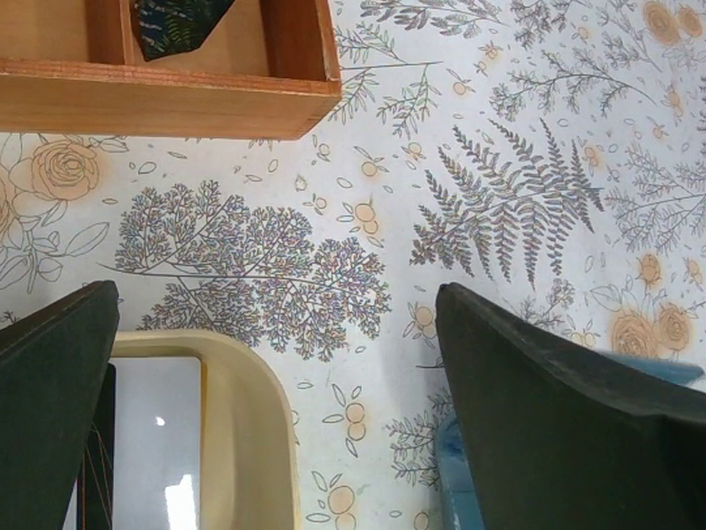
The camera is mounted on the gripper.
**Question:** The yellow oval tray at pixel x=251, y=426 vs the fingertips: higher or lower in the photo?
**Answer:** Lower.

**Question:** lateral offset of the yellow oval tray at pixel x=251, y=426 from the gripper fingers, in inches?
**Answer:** Left 0.4 in.

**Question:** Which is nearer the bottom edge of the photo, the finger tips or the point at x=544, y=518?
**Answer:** The point at x=544, y=518.

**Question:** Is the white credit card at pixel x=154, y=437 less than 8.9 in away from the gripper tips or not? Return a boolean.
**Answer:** True

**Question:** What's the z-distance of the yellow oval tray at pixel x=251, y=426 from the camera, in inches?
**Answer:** 8.4 in.

